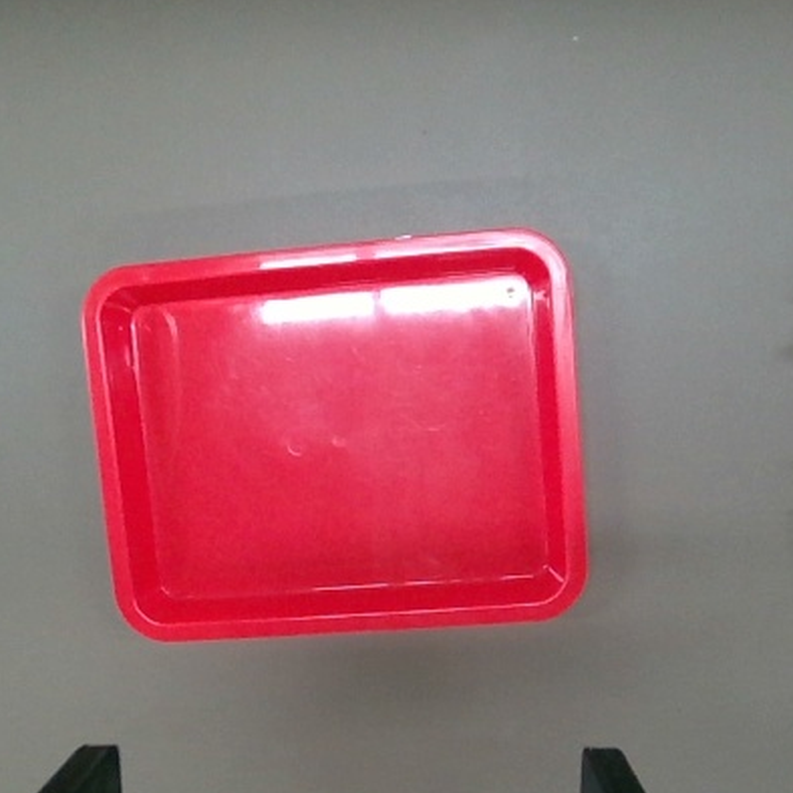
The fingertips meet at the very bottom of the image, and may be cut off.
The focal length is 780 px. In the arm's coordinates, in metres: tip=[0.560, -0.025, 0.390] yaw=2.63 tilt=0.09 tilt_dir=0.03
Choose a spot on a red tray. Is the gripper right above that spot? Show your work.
Red tray: pixel (341, 425)
Going straight down, the gripper lands at: (433, 481)
Offset right in the picture ≈ -0.065 m
Offset up in the picture ≈ 0.040 m
Picture right, in the arm's axes = (cos(yaw), sin(yaw)) = (cos(2.63), sin(2.63)) = (-0.872, 0.490)
Picture up, in the arm's axes = (-sin(yaw), cos(yaw)) = (-0.490, -0.872)
Move = offset right × picture right + offset up × picture up = -0.065 × (-0.872, 0.490) + 0.040 × (-0.490, -0.872) = (0.037, -0.067) m
Target = tip + move = (0.560, -0.025) + (0.037, -0.067) = (0.597, -0.092) m
Length of the move = √(0.037² + (-0.067)²) = 0.077 m
Lined up (within 0.02 m)? 0.077 ≥ 0.02, so no
